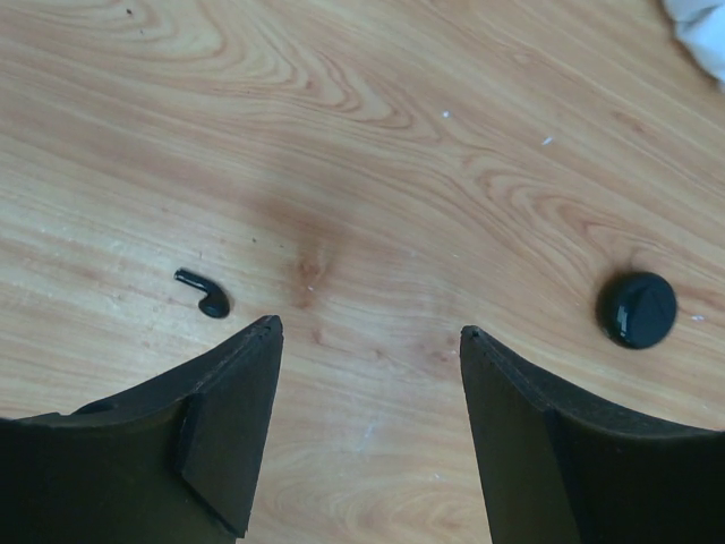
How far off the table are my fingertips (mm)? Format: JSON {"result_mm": 92}
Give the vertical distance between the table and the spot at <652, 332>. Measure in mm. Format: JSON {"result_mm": 19}
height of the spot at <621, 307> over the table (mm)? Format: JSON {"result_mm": 18}
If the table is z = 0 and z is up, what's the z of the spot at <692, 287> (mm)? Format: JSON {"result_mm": 0}
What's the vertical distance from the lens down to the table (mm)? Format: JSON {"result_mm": 235}
